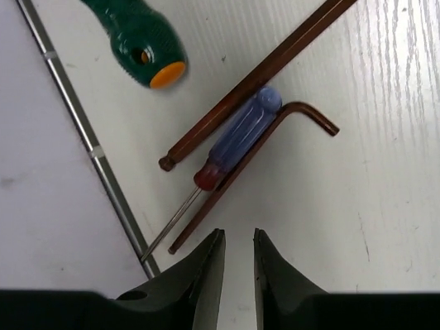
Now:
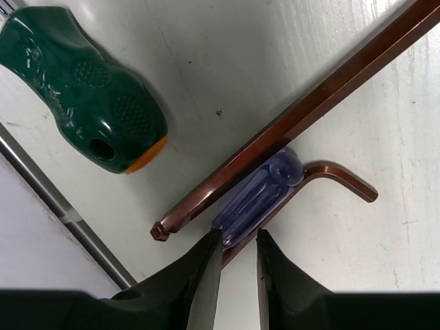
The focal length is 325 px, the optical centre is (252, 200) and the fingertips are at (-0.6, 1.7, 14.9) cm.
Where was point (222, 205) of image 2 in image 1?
[219, 134]
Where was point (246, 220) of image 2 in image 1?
[236, 147]
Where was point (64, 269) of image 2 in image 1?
[79, 204]
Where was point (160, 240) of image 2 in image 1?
[165, 169]
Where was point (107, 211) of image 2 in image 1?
[126, 142]
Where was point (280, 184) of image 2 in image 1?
[264, 108]
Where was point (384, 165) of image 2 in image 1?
[343, 106]
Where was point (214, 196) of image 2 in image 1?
[213, 125]
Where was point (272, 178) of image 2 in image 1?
[257, 103]
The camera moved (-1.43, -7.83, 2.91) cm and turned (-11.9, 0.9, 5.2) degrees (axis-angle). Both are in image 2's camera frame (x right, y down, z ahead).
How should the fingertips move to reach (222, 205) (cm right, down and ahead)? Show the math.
Match in image 1: (219, 134)
Lens distortion: small
Without the rotation = (219, 134) rotated by (11.9, -0.9, -5.2) degrees = (202, 63)
Parallax in y = 63 − 205 = -142 px
Pixels from centre = 63 − 200 = -137 px
Depth = (focal length × move down − pixels from centre × move ahead) / parallax = (325 × (-7.83) − (-137) × 2.91) / (-142) = (-2544.75 − (-398.67)) / (-142) = -2146.08 / (-142) = 15.1 cm
Right of the camera = (x − centre x) × depth / focal length = (222 − 252) × 15.1 / 325 = -1.4 cm
Down from the camera = (y − centre y) × depth / focal length = (205 − 200) × 15.1 / 325 = 0.2 cm
From the fingertips = (right, down, depth) − fingertips = (-1.4, 0.2, 15.1) − (-0.6, 1.7, 14.9) = (-0.8, -1.5, 0.2) cm
Between the fingers? maybe
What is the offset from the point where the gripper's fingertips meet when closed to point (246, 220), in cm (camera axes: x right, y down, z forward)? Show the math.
Match in image 1: (236, 147)
Lens distortion: small
Without the rotation = (236, 147) rotated by (11.9, -0.9, -5.2) degrees = (222, 76)
Parallax in y = 76 − 220 = -144 px
Pixels from centre = 76 − 200 = -124 px
Depth = (focal length × move down − pixels from centre × move ahead) / parallax = (325 × (-7.83) − (-124) × 2.91) / (-144) = (-2544.75 − (-360.84)) / (-144) = -2183.91 / (-144) = 15.2 cm
Right of the camera = (x − centre x) × depth / focal length = (246 − 252) × 15.2 / 325 = -0.3 cm
Down from the camera = (y − centre y) × depth / focal length = (220 − 200) × 15.2 / 325 = 0.9 cm
From the fingertips = (right, down, depth) − fingertips = (-0.3, 0.9, 15.2) − (-0.6, 1.7, 14.9) = (0.3, -0.8, 0.3) cm
Between the fingers? maybe
